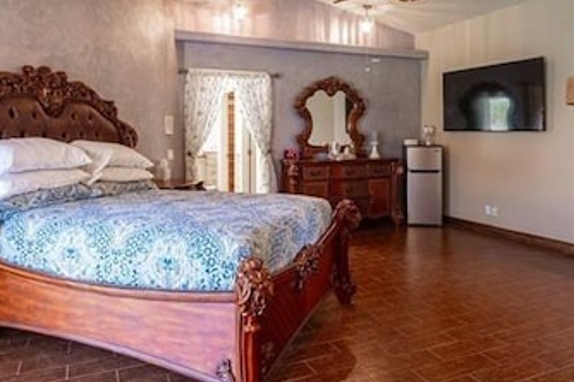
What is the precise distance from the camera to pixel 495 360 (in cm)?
289

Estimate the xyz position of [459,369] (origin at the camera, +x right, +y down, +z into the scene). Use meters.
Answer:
(0.91, 0.93, 2.79)

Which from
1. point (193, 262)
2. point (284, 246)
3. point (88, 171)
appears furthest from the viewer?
point (88, 171)

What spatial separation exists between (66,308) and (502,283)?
11.2 feet

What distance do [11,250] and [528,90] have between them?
5.15 meters

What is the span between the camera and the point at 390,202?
6644mm

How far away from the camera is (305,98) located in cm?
629

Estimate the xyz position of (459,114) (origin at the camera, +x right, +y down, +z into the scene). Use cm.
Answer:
(218, -100, 634)

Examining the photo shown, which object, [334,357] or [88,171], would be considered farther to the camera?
[88,171]

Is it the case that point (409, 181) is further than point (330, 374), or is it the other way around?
point (409, 181)

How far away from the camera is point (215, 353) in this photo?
2.21 metres

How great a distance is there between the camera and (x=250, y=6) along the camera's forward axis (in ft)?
18.3

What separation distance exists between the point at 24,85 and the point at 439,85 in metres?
5.22

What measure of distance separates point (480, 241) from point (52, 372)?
4.73m

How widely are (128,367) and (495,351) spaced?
2.08m

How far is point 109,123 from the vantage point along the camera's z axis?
4.17 metres

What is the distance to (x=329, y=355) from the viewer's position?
9.60 ft

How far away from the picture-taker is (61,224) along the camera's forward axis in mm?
2622

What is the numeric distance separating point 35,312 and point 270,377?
133 cm

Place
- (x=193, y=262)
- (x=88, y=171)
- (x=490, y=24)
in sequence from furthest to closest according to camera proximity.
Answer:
(x=490, y=24), (x=88, y=171), (x=193, y=262)

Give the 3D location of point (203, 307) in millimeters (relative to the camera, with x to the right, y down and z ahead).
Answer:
(-375, 501, 2205)

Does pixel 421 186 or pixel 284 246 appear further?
pixel 421 186

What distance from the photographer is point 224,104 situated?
602cm
